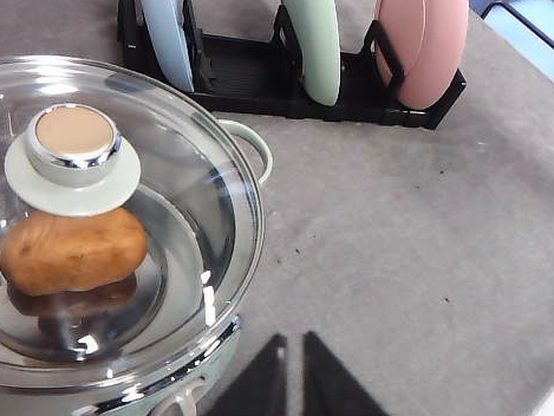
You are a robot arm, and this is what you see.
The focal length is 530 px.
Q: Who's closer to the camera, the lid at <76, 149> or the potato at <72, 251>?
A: the lid
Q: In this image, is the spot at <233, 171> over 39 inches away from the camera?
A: no
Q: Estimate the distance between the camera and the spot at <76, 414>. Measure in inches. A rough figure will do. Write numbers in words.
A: eleven inches
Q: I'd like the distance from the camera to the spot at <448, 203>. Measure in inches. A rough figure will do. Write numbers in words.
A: twenty-five inches
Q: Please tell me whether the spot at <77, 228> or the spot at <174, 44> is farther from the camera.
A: the spot at <174, 44>
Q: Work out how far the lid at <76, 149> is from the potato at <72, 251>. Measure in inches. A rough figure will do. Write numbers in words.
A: four inches
